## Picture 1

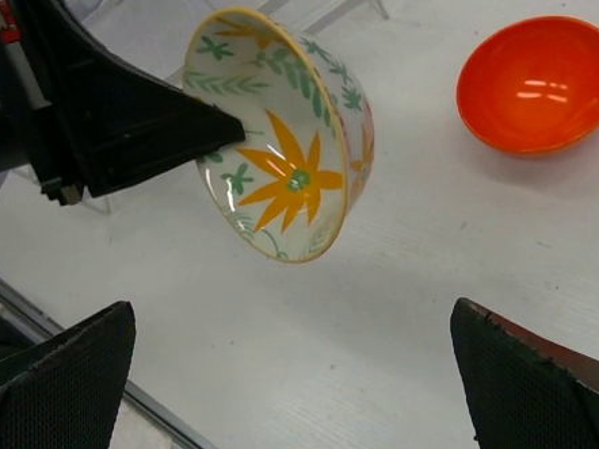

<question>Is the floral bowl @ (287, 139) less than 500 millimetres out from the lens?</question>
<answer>yes</answer>
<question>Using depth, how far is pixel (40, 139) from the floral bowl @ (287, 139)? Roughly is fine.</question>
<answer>121 millimetres</answer>
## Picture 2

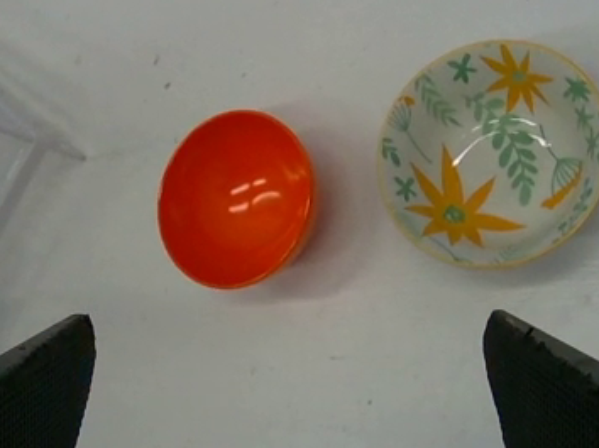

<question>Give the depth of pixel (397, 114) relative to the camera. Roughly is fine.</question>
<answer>371 millimetres</answer>
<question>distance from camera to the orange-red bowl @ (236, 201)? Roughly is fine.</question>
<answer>440 millimetres</answer>
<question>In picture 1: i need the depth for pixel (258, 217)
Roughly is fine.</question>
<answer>284 millimetres</answer>
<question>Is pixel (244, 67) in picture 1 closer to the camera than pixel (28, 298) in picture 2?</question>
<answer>yes</answer>
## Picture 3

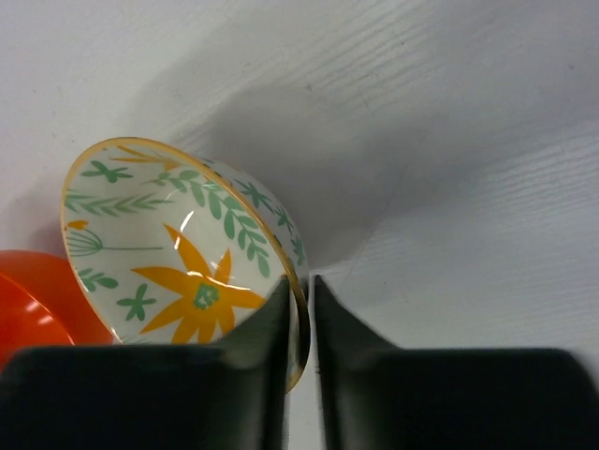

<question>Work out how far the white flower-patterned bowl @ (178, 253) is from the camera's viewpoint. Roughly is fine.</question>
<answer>186 millimetres</answer>
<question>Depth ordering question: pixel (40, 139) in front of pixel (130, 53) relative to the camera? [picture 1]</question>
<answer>yes</answer>
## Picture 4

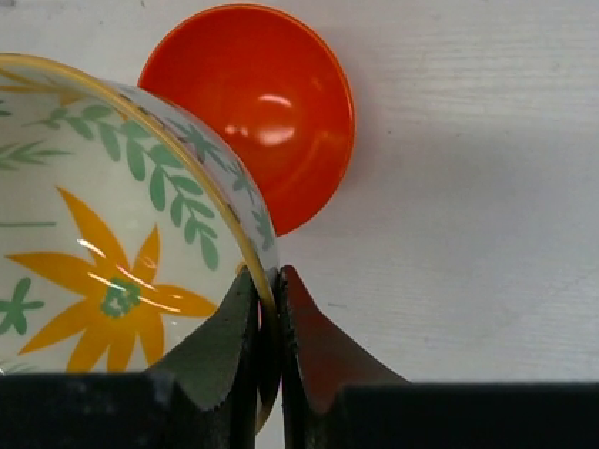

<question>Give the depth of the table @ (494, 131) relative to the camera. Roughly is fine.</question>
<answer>282 millimetres</answer>
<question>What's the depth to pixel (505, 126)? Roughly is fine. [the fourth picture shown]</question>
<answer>280 millimetres</answer>
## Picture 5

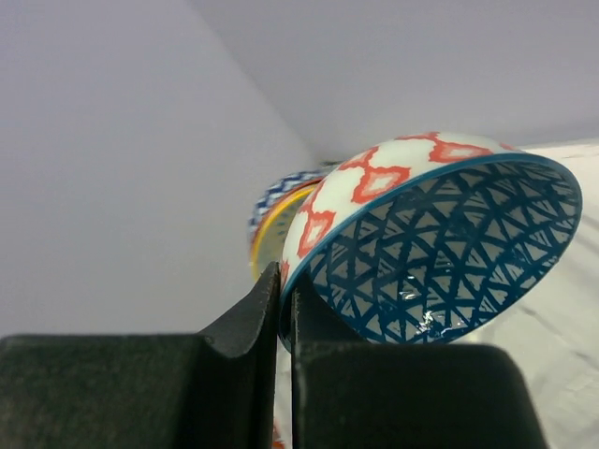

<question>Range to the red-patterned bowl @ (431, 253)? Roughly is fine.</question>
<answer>191 millimetres</answer>
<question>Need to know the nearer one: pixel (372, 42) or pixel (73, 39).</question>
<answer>pixel (73, 39)</answer>
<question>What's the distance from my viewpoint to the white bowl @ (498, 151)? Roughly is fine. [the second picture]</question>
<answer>384 millimetres</answer>
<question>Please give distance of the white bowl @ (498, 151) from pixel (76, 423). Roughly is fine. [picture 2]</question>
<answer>306 millimetres</answer>
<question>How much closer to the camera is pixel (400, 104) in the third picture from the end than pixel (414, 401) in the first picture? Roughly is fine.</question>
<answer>262 millimetres</answer>
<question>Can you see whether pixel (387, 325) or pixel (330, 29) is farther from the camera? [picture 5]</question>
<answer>pixel (330, 29)</answer>
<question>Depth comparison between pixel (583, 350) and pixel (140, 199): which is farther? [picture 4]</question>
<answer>pixel (583, 350)</answer>
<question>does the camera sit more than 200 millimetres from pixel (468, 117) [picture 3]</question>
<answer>no</answer>
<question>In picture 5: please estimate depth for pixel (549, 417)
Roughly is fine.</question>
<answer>397 millimetres</answer>
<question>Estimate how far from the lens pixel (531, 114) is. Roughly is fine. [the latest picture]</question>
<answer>511 millimetres</answer>
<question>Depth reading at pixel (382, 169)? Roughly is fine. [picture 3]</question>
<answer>154 millimetres</answer>
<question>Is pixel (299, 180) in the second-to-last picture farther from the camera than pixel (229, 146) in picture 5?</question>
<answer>no</answer>
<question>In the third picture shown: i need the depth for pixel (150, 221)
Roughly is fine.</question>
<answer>175 millimetres</answer>
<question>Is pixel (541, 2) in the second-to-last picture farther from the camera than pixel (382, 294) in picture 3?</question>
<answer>yes</answer>
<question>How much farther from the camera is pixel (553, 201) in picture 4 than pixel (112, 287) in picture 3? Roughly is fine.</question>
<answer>109 millimetres</answer>
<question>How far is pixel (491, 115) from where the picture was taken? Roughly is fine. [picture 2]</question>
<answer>386 millimetres</answer>
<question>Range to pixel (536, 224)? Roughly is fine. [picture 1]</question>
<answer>405 millimetres</answer>
